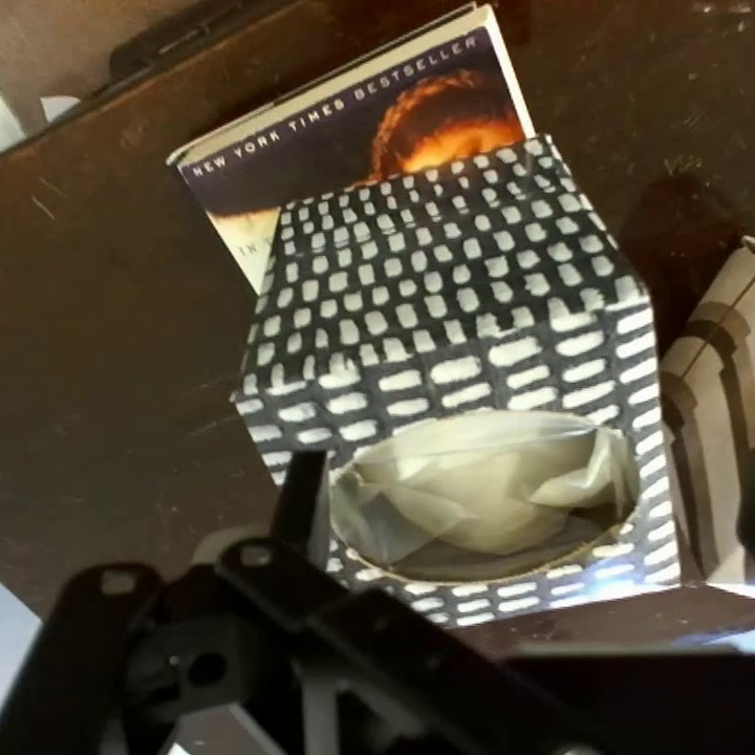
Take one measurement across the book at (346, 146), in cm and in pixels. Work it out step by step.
True size ≈ 13.3 cm
Endpoints: (212, 222), (507, 56)
Size in the image = sqrt((507 - 212)^2 + (222 - 56)^2) = 338 px
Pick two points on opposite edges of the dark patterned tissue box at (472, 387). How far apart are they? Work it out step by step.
True size ≈ 11.0 cm
Endpoints: (250, 432), (655, 351)
Size in the image = sqrt((655 - 250)^2 + (432 - 351)^2) = 413 px
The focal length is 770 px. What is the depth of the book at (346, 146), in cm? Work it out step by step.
Distance from the camera = focal length * true size / size in the image = 770 * 13.3 / 338 = 30.3 cm
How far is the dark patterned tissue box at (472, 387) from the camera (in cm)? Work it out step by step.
Distance from the camera = focal length * true size / size in the image = 770 * 11.0 / 413 = 20.5 cm
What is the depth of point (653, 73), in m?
0.335
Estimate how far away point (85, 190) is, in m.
0.361
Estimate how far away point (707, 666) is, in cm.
9.4
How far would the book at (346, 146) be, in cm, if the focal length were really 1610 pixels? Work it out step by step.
Distance from the camera = focal length * true size / size in the image = 1610 * 13.3 / 338 = 63.4 cm
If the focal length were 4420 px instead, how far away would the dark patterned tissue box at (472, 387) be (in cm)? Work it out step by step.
Distance from the camera = focal length * true size / size in the image = 4420 * 11.0 / 413 = 117.7 cm
